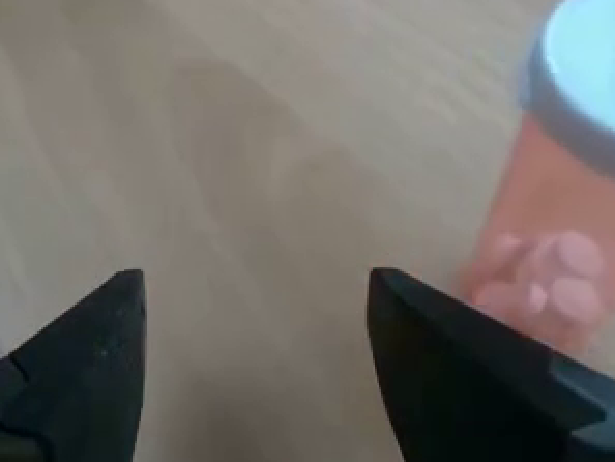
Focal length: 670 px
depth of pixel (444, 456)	0.085 m
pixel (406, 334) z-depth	0.093 m
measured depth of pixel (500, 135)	0.144 m
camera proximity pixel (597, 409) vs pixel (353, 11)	Pixel (597, 409)
